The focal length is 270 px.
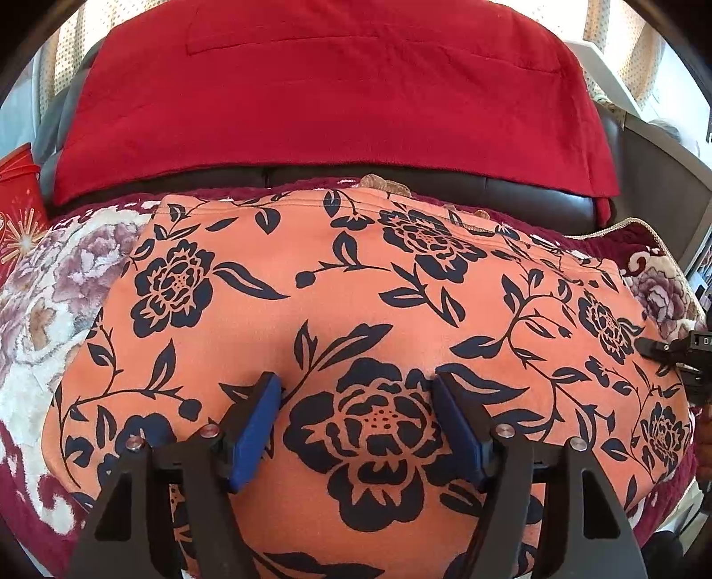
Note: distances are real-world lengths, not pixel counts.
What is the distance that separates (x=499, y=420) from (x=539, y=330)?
0.217 ft

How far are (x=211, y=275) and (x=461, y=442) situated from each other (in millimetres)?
139

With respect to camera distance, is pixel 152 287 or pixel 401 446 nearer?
pixel 401 446

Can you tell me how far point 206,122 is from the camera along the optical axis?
29.4cm

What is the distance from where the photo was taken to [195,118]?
0.289 metres

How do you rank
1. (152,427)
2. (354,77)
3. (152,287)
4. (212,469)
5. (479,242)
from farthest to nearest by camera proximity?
(354,77)
(479,242)
(152,287)
(152,427)
(212,469)

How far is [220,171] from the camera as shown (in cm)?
32.2

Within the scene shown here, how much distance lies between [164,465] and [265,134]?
392 millimetres

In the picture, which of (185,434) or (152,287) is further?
(152,287)

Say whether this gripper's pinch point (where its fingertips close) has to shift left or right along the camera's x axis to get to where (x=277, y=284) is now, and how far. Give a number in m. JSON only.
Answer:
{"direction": "left", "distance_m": 0.037}

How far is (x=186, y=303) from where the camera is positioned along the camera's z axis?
0.123m

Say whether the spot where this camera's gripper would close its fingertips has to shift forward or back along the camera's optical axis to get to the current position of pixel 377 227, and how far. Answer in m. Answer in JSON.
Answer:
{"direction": "forward", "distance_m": 0.029}

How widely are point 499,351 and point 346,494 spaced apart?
95 millimetres

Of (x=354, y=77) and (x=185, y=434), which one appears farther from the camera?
(x=354, y=77)

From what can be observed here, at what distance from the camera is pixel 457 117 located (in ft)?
1.055

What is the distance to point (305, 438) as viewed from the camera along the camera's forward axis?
8.9 cm

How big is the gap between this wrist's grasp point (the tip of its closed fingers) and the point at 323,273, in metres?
0.053

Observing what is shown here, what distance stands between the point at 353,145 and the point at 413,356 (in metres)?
0.324

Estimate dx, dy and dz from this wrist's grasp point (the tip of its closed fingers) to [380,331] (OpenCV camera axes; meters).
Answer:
(0.011, -0.024, -0.015)

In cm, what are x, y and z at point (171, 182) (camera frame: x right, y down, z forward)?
(-27.6, -18.6, 31.1)

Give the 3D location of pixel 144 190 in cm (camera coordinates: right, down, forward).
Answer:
(-32.9, -18.1, 30.5)

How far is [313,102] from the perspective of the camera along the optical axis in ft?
1.005

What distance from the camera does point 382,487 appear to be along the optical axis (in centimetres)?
7.9

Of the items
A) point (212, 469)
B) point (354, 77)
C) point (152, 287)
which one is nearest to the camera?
point (212, 469)

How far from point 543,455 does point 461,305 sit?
0.279 feet

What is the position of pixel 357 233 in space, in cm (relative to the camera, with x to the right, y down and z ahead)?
(0.1, -4.2, 15.3)

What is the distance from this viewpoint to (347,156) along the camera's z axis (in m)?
0.331
